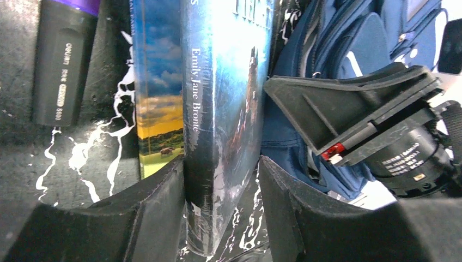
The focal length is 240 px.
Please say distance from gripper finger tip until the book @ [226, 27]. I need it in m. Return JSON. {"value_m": 0.078}
